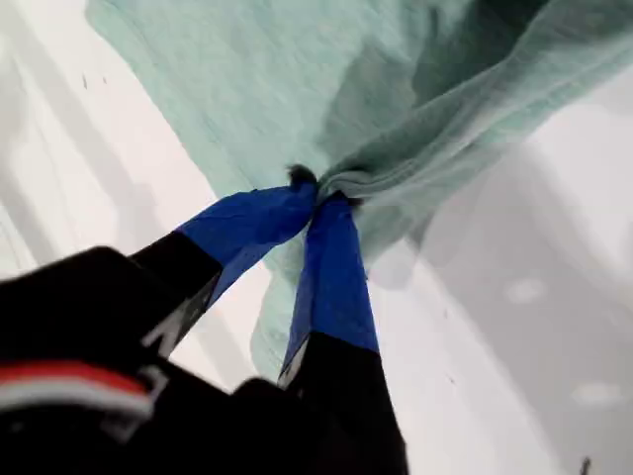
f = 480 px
> distance from camera to the surface at (626,198)?
6 in.
> What distance separates the surface at (580,223) from the camera?
6 in.
> what is distance between the surface at (622,161) and the surface at (580,223)
1 in.
> Depth reading at the surface at (622,161)?
6 in.
> What's the camera depth reading for the surface at (614,214)?
6 in.
